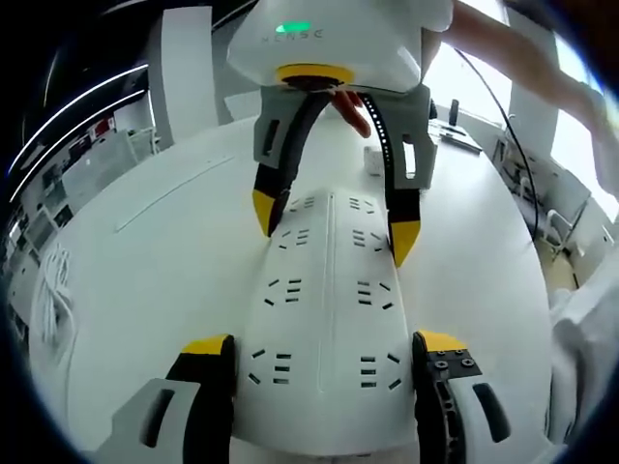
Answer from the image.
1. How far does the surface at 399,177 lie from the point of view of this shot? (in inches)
Maybe 4.3 inches.
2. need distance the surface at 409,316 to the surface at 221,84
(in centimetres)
Estimated: 326.6 centimetres.
